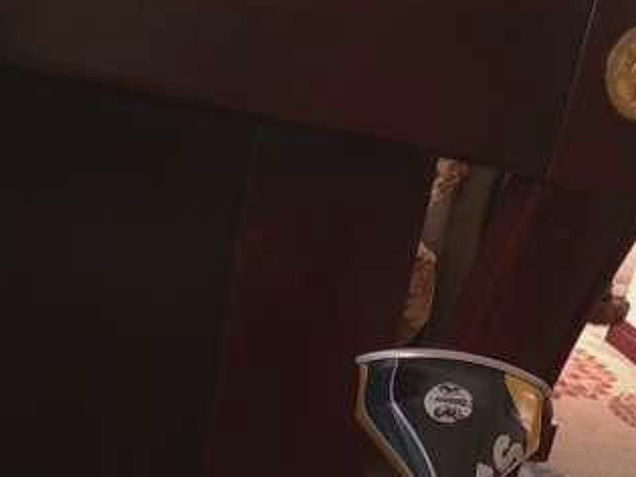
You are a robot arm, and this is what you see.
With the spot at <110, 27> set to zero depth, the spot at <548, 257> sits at 0.079 m.
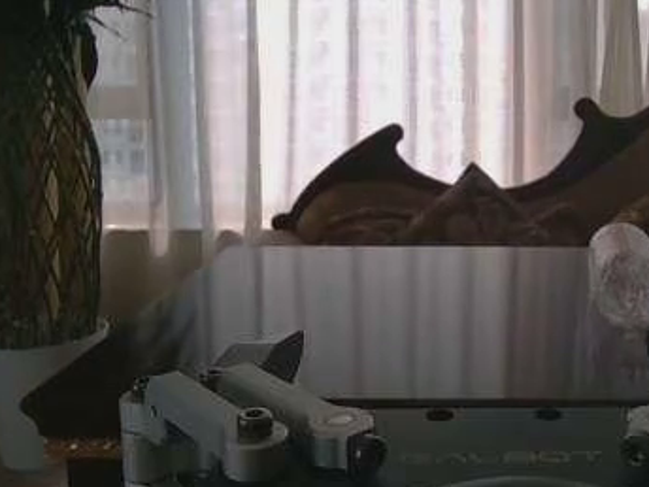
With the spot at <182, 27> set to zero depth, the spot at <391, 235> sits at -0.894 m.
